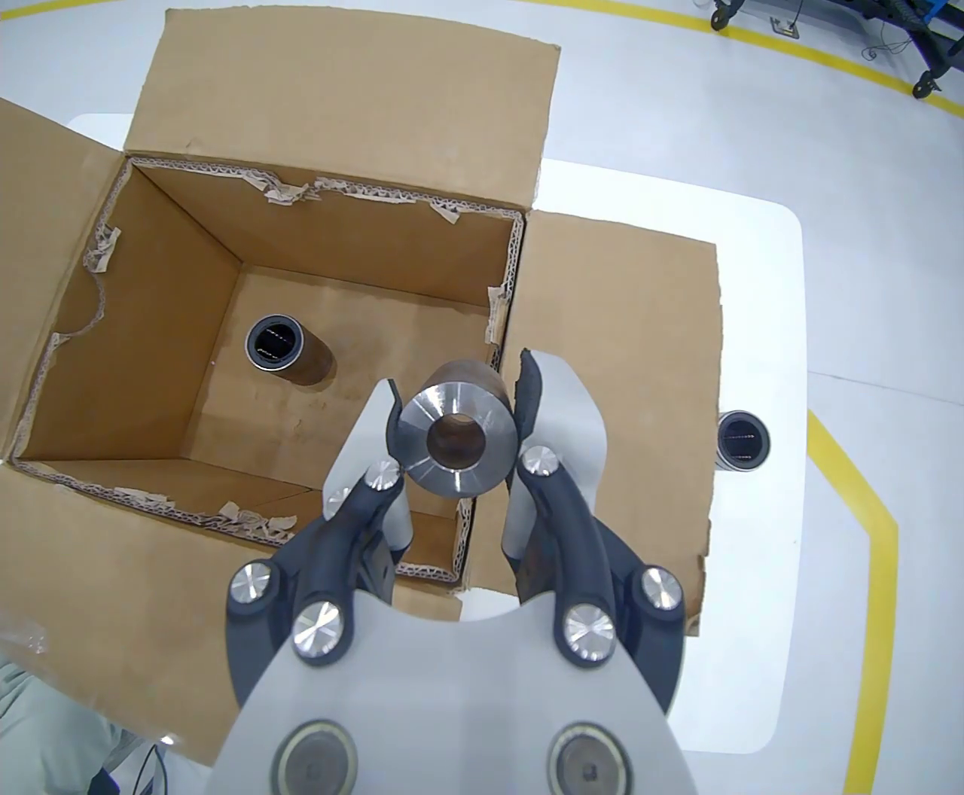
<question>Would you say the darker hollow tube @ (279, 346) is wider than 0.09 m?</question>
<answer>no</answer>
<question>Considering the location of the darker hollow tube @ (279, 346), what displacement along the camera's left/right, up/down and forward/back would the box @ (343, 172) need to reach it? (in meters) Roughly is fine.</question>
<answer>0.09 left, 0.11 down and 0.09 forward</answer>
